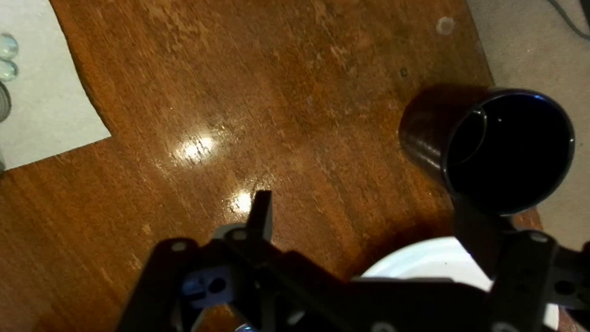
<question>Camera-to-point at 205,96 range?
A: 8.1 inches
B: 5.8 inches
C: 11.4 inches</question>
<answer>C</answer>
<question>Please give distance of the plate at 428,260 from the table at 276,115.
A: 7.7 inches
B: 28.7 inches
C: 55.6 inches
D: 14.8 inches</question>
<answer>A</answer>
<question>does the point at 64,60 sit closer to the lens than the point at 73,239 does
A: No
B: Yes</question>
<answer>B</answer>
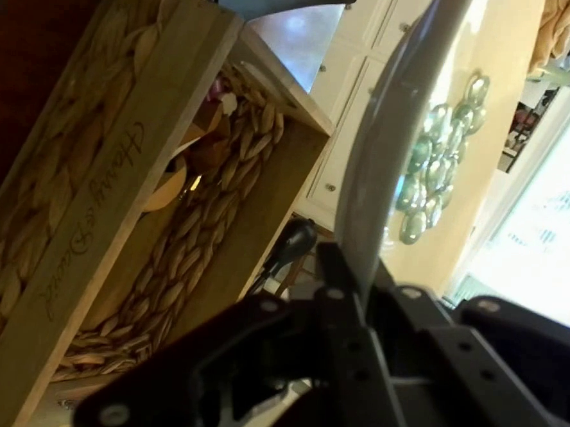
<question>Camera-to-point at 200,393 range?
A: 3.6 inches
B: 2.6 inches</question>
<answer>A</answer>
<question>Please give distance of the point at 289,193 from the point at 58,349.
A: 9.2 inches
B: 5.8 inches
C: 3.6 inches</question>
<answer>A</answer>
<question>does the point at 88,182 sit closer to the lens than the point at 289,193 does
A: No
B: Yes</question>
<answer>B</answer>
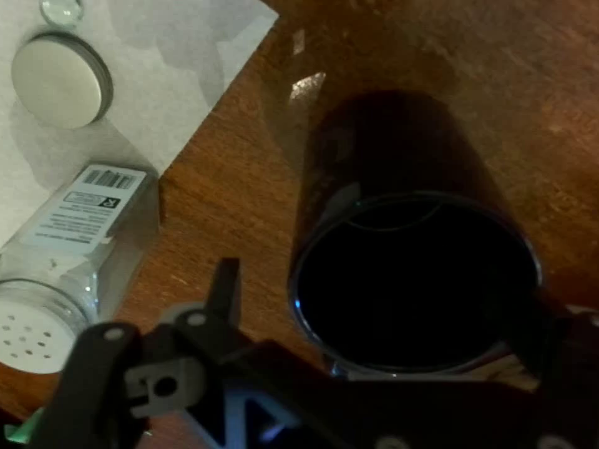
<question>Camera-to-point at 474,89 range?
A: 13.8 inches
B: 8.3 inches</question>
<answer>B</answer>
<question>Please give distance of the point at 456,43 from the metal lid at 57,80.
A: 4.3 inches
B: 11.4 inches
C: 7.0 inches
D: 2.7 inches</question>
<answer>C</answer>
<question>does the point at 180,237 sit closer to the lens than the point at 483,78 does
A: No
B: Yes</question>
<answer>A</answer>
